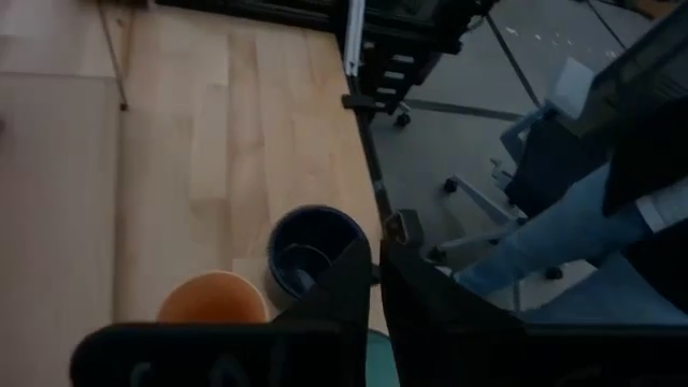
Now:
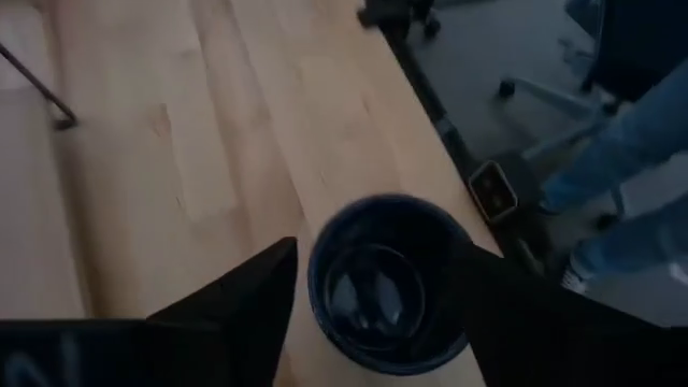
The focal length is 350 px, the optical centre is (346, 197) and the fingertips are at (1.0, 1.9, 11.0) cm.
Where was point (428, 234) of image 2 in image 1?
[346, 240]
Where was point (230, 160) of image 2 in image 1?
[228, 167]
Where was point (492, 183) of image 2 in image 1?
[396, 226]
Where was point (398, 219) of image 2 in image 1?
[329, 227]
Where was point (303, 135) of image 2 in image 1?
[283, 166]
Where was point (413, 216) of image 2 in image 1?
[338, 226]
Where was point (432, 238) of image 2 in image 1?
[348, 243]
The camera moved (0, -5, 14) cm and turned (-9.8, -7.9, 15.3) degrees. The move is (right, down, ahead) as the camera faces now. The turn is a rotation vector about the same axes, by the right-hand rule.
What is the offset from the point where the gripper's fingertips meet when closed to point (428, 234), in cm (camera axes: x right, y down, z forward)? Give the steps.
Match in image 1: (346, 240)
Lens distortion: small
Without the rotation = (346, 240) rotated by (9.8, 7.9, -15.3) degrees = (397, 173)
Disparity in y = 173 − 234 = -61 px
Pixels from centre = 173 − 197 = -24 px
Depth = (focal length × move down − pixels from centre × move ahead) ÷ disparity = (350 × (-5) − (-24) × 14) ÷ (-61) = (-1750 − (-336)) ÷ (-61) = -1414 ÷ (-61) = 23.2 cm
Right of the camera = (x − centre x) × depth ÷ focal length = (428 − 346) × 23.2 ÷ 350 = 5.4 cm
Down from the camera = (y − centre y) × depth ÷ focal length = (234 − 197) × 23.2 ÷ 350 = 2.5 cm
Offset = (right, down, depth) − fingertips = (5.4, 2.5, 23.2) − (1.0, 1.9, 11.0) = (4.4, 0.6, 12.2) cm
Between the fingers? no
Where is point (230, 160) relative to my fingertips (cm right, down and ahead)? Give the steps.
Match in image 1: (228, 167)
Lens distortion: small
Without the rotation = (228, 167) rotated by (9.8, 7.9, -15.3) degrees = (266, 134)
Disparity in x = 266 − 230 = 36 px
Pixels from centre = 266 − 346 = -80 px
Depth = (focal length × move right − pixels from centre × move ahead) ÷ disparity = (350 × 0 − (-80) × 14) ÷ 36 = (0 − (-1120)) ÷ 36 = 1120 ÷ 36 = 31.1 cm
Right of the camera = (x − centre x) × depth ÷ focal length = (230 − 346) × 31.1 ÷ 350 = -10.3 cm
Down from the camera = (y − centre y) × depth ÷ focal length = (160 − 197) × 31.1 ÷ 350 = -3.3 cm
Offset = (right, down, depth) − fingertips = (-10.3, -3.3, 31.1) − (1.0, 1.9, 11.0) = (-11.3, -5.2, 20.1) cm
Between the fingers? no
